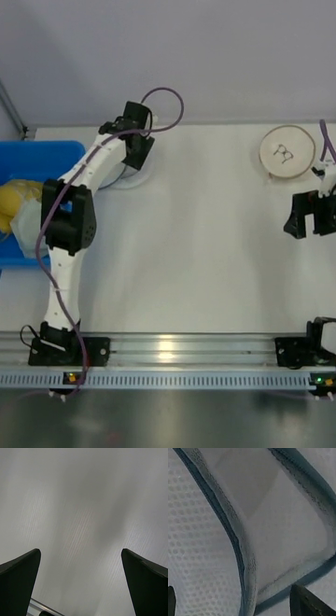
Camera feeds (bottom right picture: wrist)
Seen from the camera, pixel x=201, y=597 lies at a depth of 0.193 metres.
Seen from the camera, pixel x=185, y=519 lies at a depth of 0.183 metres.
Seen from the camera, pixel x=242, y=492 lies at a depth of 0.215 metres.
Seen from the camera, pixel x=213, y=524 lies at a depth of 0.178 metres.
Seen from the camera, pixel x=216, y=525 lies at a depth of 0.177 metres.
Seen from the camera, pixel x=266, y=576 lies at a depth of 0.204 metres.
